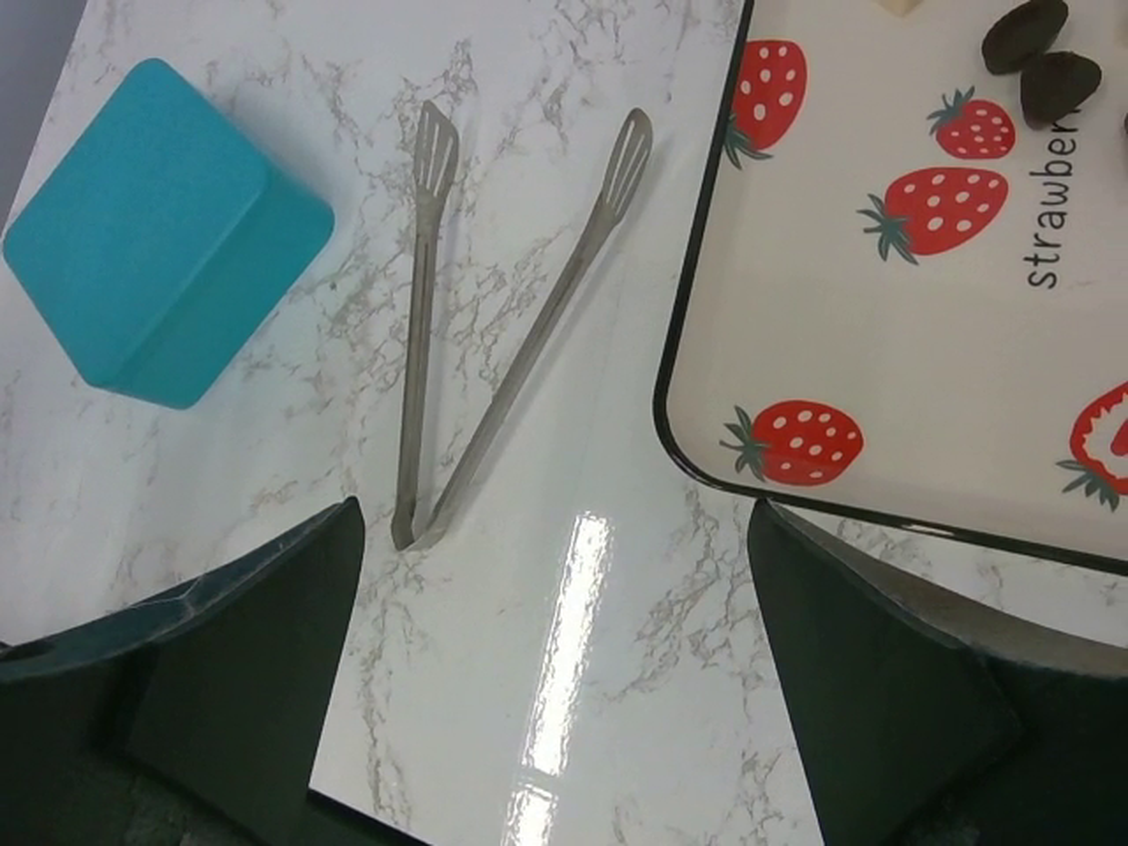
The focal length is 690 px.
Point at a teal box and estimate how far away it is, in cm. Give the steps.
Pixel: (166, 237)
Edges: (68, 355), (244, 137)
Span in the image = sqrt((244 - 68)^2 + (355 - 137)^2) = 280 px
Actual span: about 18.0 cm
Distance = focal length * actual span / span in the image = 690 * 18.0 / 280 = 44.4 cm
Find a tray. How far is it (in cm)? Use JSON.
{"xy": [899, 326], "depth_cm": 32.9}
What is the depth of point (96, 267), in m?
0.445
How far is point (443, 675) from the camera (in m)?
0.374
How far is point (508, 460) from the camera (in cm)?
38.8
